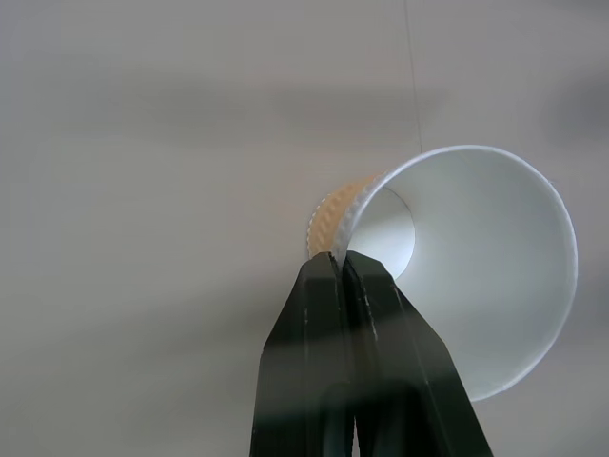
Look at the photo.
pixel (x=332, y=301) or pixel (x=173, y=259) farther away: Pixel (x=173, y=259).
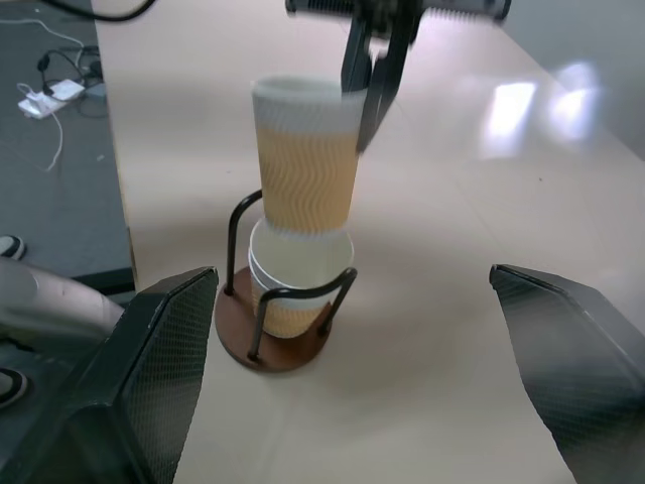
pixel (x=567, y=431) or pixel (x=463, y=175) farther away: Pixel (x=463, y=175).
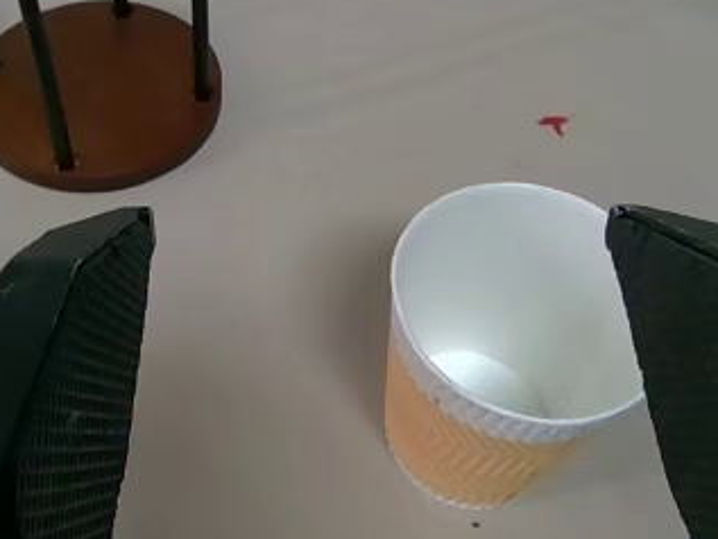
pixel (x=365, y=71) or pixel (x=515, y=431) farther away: Pixel (x=365, y=71).
